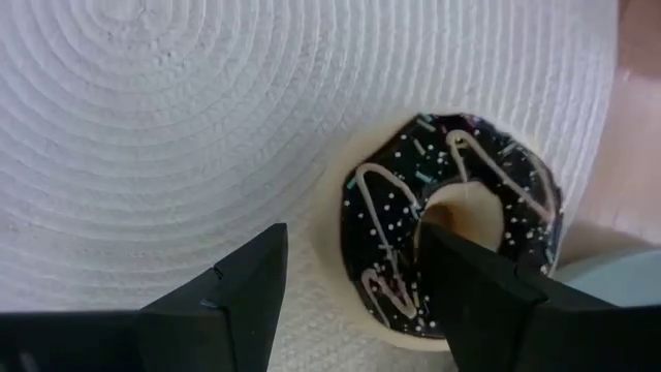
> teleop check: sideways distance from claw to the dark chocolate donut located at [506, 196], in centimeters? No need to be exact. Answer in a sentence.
The side offset from the fingertips to the dark chocolate donut located at [506, 196] works out to 4 centimeters right.
